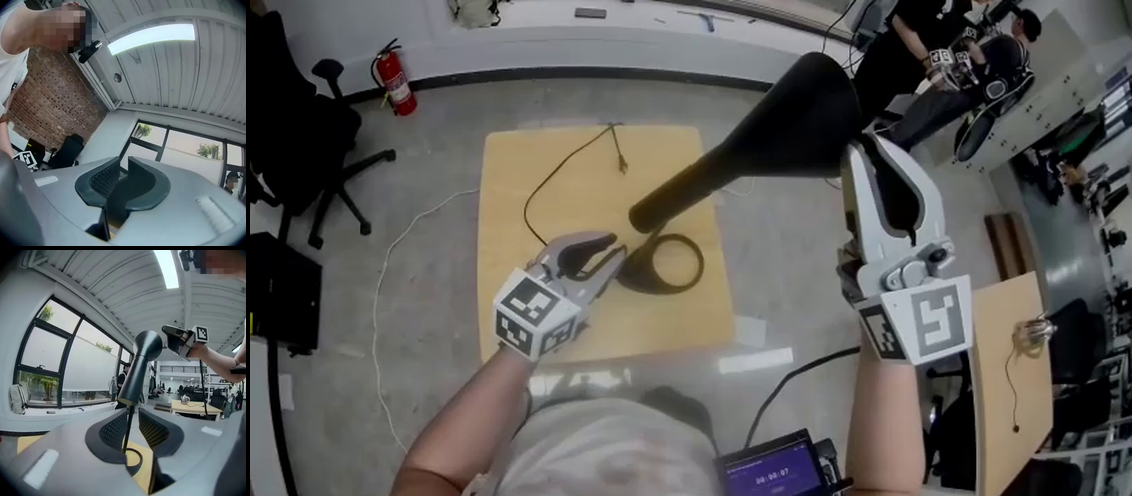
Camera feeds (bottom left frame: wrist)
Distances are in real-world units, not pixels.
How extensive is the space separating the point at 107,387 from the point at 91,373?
76.7 centimetres

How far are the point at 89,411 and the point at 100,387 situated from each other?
79.6cm

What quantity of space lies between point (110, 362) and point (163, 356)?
3.248m

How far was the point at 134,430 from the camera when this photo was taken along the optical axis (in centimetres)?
149.8

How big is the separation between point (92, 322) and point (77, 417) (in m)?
2.332

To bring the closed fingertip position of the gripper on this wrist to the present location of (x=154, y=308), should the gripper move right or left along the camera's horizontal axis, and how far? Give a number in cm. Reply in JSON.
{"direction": "right", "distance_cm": 70.1}

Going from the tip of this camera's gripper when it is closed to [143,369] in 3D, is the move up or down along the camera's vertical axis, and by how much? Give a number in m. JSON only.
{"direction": "up", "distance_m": 0.062}

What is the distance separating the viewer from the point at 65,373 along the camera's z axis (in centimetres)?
135.4

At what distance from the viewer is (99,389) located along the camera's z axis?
2.141m

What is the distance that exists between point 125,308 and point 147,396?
3.721 meters

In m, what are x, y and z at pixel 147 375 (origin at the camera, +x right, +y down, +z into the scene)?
(1.206, 0.107, 3.414)

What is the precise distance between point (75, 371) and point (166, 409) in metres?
3.900

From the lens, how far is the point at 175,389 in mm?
4774

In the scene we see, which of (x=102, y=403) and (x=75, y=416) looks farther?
(x=102, y=403)

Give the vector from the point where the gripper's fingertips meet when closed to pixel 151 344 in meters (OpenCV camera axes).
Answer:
(0.065, -0.144, 0.099)

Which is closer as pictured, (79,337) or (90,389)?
(79,337)

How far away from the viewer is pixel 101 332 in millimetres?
2058

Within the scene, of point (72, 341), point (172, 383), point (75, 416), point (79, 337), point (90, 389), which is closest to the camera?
point (75, 416)

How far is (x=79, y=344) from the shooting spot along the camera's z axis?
156.5 cm

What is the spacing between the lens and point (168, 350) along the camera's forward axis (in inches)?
118.51

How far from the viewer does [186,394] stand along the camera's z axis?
1.734m

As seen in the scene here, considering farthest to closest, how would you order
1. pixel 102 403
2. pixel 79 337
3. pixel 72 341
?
pixel 102 403
pixel 79 337
pixel 72 341

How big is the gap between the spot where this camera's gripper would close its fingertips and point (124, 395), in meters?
0.039

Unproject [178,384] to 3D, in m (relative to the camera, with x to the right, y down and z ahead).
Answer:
(4.273, 0.941, 4.707)

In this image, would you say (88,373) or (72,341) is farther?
(88,373)

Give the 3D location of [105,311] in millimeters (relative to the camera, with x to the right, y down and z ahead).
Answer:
(-484, -1548, 1521)

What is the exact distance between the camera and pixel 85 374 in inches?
69.68
